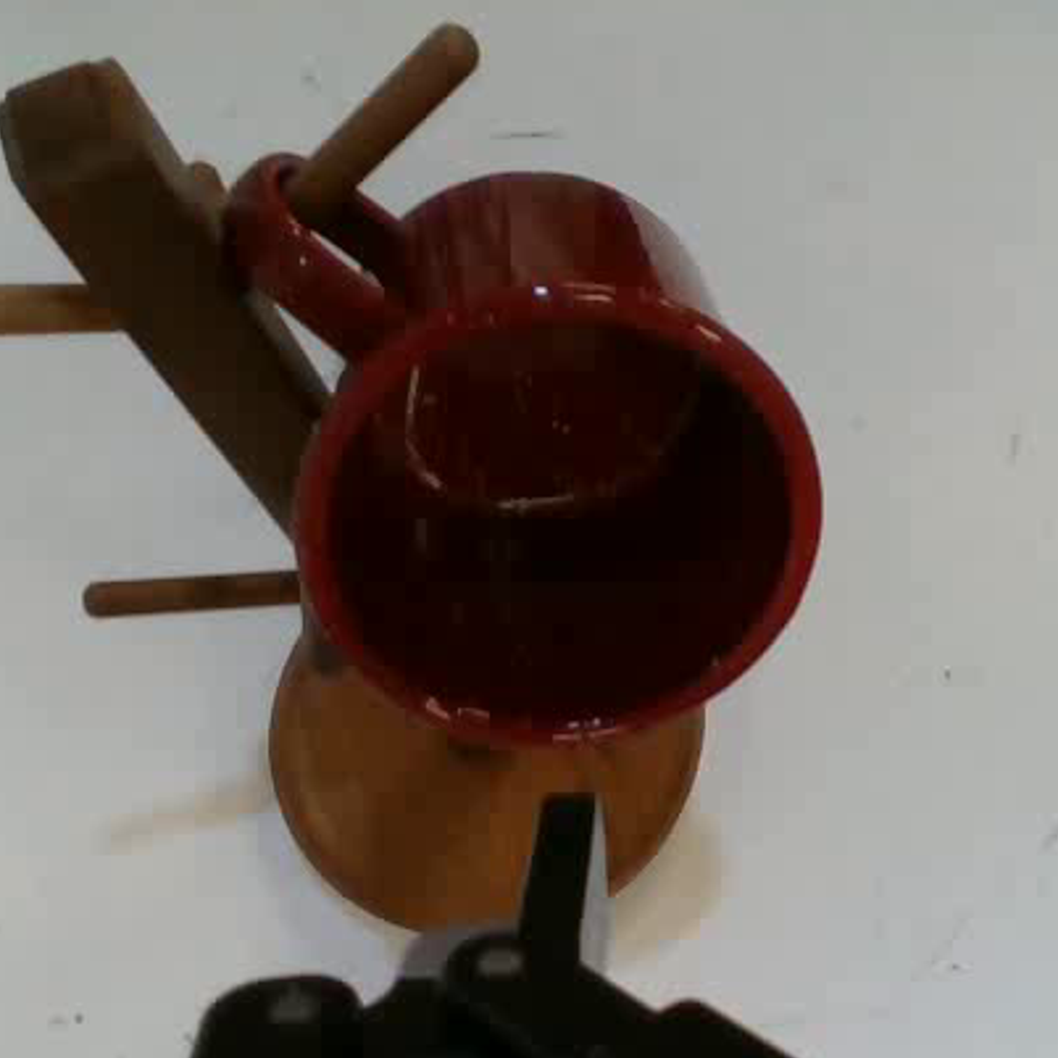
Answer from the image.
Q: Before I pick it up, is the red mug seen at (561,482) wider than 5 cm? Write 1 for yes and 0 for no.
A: 1
